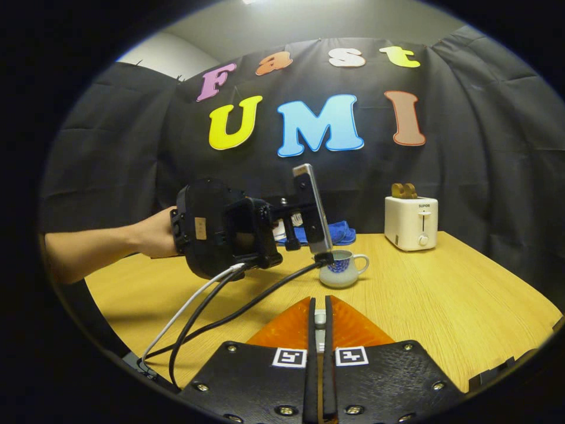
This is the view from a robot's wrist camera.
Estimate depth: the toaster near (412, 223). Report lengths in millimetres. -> 409 millimetres.
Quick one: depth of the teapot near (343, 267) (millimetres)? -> 314 millimetres.
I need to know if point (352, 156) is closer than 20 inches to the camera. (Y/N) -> N.
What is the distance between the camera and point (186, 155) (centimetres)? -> 87.3 centimetres.
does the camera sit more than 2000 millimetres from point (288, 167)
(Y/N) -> N.
